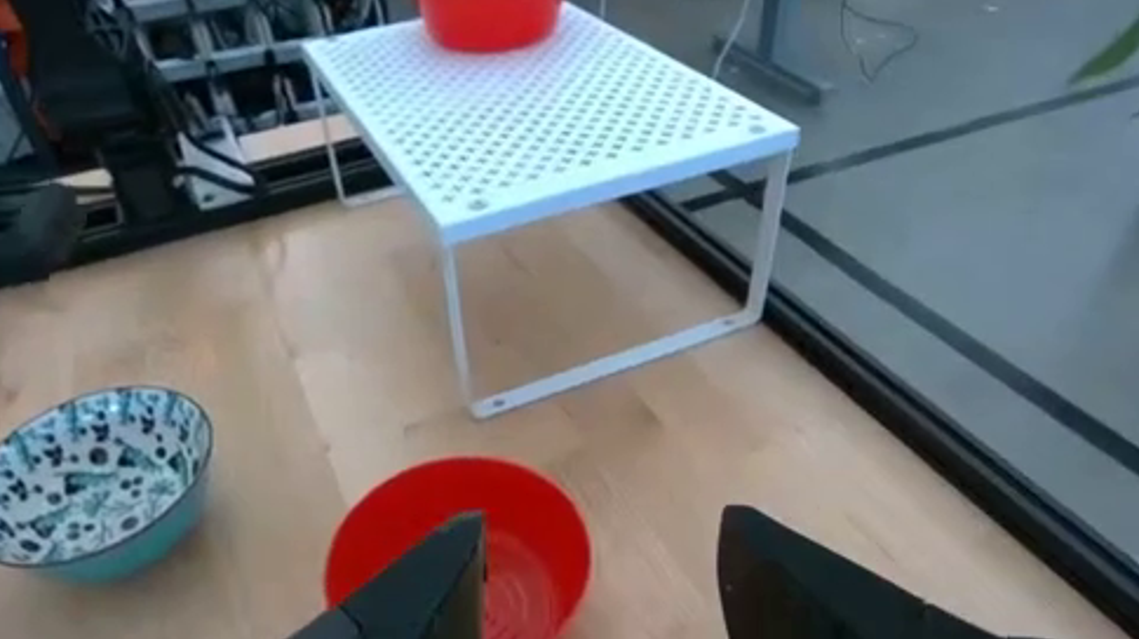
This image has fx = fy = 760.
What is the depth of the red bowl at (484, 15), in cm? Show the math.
Actual span ≈ 10.0 cm
Edge pixels: (421, 16), (557, 16)
Span in pixels = 557 − 421 = 136 px
Depth = focal length × actual span / span in pixels = 760 × 10.0 / 136 = 55.9 cm
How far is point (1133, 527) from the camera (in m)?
1.375
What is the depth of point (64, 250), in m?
0.295
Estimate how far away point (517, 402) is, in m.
0.473
